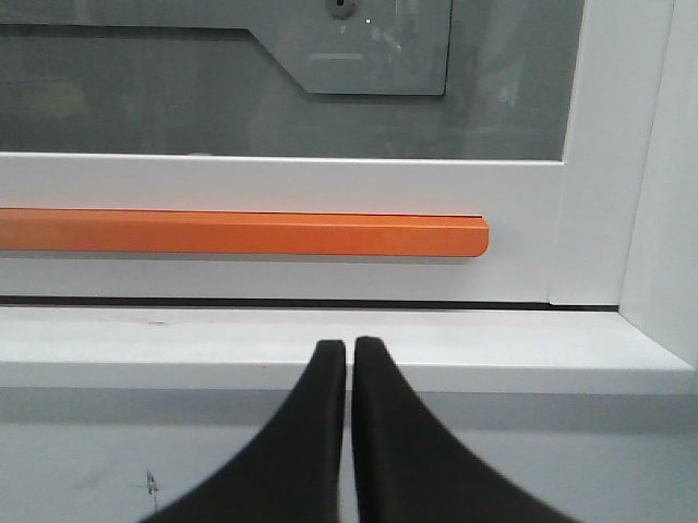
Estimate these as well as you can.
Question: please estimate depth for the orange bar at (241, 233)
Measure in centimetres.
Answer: 35.9 centimetres or so.

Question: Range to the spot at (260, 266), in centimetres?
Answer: It's about 38.1 centimetres away.

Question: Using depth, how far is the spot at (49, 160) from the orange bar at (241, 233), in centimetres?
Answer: About 14.4 centimetres.

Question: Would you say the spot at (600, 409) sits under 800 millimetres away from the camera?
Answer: yes

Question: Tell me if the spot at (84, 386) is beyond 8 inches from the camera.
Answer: yes

